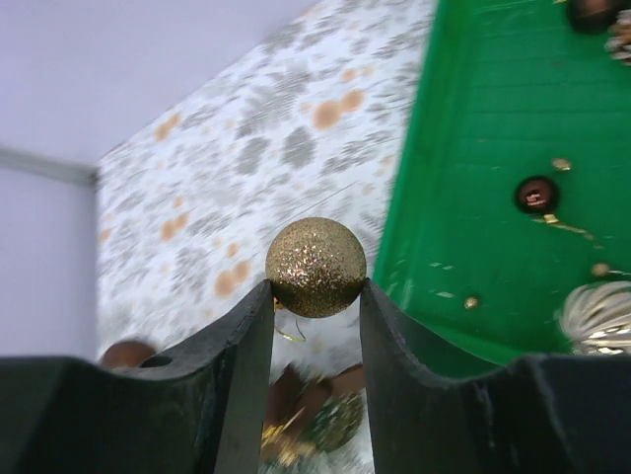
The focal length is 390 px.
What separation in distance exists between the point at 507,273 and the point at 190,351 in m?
0.35

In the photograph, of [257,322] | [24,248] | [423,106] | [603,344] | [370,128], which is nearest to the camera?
[257,322]

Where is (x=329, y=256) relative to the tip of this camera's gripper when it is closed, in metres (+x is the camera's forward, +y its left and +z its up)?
(-0.017, -0.005, 0.014)

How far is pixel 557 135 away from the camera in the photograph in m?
0.35

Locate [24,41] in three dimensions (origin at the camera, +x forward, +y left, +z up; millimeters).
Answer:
(546, 422, 284)

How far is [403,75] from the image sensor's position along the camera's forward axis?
45.9cm

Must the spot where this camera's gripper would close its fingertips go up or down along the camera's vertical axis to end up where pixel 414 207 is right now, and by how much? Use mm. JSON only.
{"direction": "up", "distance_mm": 54}

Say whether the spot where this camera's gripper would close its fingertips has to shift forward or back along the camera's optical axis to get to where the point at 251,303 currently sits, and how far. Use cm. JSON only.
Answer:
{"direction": "back", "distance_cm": 3.4}

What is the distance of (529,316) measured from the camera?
1.139 ft

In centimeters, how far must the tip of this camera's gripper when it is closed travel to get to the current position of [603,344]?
23.6

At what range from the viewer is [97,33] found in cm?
55.2

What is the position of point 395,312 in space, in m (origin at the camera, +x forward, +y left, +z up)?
(0.107, -0.021, -0.020)

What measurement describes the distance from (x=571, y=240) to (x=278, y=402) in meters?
0.28

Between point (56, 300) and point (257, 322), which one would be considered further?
point (56, 300)

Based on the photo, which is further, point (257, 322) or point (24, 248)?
point (24, 248)

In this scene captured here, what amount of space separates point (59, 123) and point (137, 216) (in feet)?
0.75

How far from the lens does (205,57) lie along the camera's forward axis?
0.63 metres

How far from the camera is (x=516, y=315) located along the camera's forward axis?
1.162 ft

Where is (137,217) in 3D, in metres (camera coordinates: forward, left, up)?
(0.751, 0.355, 0.046)

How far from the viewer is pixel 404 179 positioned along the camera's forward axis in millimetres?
375

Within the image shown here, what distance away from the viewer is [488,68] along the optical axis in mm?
399

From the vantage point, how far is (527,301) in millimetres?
350

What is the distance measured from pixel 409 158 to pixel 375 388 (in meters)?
0.30

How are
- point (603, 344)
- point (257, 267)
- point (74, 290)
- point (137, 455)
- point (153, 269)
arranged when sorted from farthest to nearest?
point (74, 290) → point (153, 269) → point (257, 267) → point (603, 344) → point (137, 455)

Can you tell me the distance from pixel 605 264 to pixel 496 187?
114mm

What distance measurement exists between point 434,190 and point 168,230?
0.48 m

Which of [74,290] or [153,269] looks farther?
[74,290]
